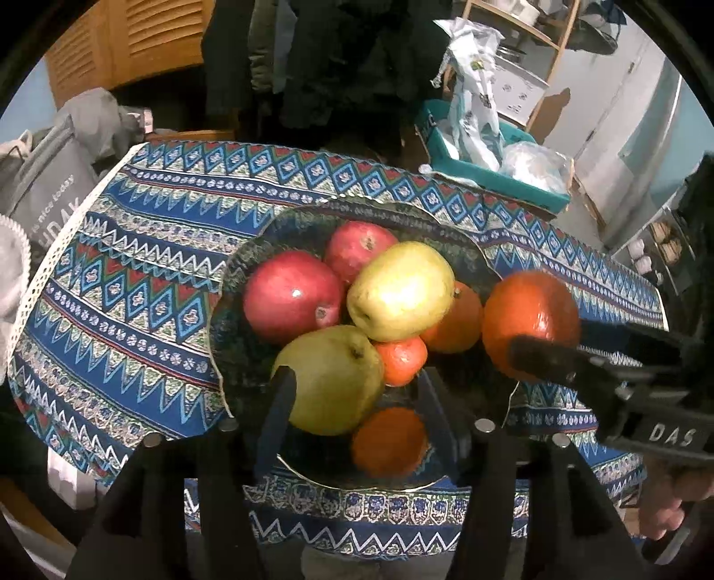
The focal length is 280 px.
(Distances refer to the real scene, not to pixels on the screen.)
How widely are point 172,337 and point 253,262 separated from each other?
10.3cm

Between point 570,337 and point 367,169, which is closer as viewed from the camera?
point 570,337

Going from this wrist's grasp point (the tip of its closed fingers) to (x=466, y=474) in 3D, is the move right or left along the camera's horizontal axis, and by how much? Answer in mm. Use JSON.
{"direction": "right", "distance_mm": 33}

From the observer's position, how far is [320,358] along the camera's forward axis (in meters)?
0.15

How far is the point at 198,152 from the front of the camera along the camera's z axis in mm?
286

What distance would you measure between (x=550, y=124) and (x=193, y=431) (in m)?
2.01

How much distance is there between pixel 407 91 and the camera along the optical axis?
421mm

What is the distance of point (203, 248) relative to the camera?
0.25 meters

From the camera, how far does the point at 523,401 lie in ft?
0.63

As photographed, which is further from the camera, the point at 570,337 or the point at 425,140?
the point at 425,140

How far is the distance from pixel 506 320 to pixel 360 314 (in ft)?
0.27

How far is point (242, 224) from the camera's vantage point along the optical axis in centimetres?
26.8

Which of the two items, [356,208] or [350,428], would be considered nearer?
[350,428]

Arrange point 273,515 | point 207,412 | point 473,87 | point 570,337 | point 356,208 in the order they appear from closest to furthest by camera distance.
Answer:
point 570,337
point 273,515
point 207,412
point 356,208
point 473,87

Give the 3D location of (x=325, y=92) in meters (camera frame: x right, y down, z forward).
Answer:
(-0.053, -0.374, 0.384)

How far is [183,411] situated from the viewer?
0.17 m

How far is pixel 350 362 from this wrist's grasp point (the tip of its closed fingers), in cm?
1.8

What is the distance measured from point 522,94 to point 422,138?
38.4 centimetres

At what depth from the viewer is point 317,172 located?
0.30m

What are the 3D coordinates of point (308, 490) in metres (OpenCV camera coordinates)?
(-0.032, 0.130, 0.154)

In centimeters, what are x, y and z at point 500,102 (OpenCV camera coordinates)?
(39.2, -53.5, 51.2)

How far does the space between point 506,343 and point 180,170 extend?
1.290 feet

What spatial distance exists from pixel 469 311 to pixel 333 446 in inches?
5.60

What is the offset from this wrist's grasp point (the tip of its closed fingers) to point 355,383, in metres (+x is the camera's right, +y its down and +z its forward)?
(0.000, 0.011, 0.016)

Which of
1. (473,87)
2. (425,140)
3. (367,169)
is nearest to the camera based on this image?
(367,169)

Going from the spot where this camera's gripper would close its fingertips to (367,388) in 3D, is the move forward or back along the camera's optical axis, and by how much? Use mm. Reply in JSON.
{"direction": "forward", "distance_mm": 20}

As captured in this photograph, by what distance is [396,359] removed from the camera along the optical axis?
0.606ft
